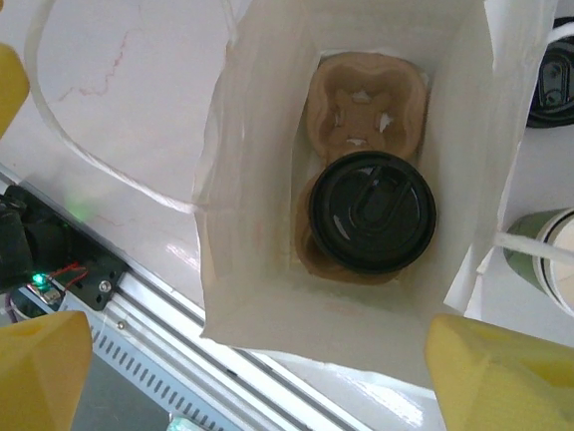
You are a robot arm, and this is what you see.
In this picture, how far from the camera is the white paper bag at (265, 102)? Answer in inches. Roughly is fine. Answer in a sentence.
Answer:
From the lens, the white paper bag at (265, 102) is about 10 inches away.
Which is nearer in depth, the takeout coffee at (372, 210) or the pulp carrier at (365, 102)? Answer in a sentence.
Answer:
Measured from the camera, the closer of the takeout coffee at (372, 210) and the pulp carrier at (365, 102) is the takeout coffee.
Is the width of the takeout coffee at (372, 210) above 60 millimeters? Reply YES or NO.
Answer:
YES
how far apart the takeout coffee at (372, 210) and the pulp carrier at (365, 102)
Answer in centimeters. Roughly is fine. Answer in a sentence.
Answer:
The 3D distance between the takeout coffee at (372, 210) and the pulp carrier at (365, 102) comes to 17 centimeters.
